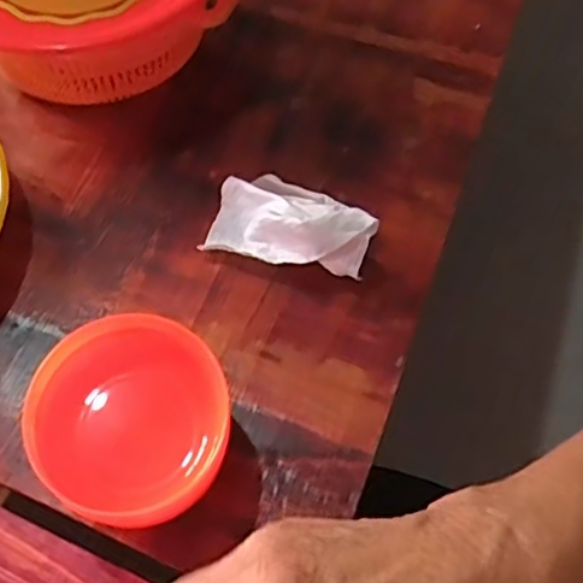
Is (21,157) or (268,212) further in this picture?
(21,157)

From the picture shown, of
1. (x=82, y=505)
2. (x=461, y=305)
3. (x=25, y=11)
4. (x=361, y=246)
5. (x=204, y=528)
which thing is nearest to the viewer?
(x=82, y=505)

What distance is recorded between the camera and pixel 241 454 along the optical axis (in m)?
0.417

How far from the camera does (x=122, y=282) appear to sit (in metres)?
0.478

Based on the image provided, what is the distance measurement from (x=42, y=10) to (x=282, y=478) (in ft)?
1.230

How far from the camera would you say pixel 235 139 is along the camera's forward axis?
1.736 feet

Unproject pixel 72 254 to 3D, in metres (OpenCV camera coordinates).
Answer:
(-0.153, -0.026, 0.486)

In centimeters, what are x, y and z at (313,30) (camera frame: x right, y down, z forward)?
(1.9, -22.1, 58.6)

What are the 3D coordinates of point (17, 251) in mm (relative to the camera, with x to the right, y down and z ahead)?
(-190, -28, 479)

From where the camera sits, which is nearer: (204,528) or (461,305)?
(204,528)

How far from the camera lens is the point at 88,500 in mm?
367

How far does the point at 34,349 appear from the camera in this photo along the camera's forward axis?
1.482 feet

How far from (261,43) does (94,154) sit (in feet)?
0.540

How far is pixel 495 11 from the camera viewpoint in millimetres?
621

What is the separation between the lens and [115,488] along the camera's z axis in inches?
14.61

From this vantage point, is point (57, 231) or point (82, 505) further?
point (57, 231)

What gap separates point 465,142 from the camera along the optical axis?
1.849ft

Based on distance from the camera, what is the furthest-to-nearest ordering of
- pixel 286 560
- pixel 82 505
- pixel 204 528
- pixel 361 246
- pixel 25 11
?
1. pixel 25 11
2. pixel 361 246
3. pixel 204 528
4. pixel 82 505
5. pixel 286 560

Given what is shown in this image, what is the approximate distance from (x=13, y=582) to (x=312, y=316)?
230 mm

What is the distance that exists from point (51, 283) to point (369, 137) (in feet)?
0.839

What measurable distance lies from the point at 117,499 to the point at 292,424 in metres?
0.118

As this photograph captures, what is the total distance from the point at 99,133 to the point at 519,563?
0.437m

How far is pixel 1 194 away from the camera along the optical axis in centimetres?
46.8
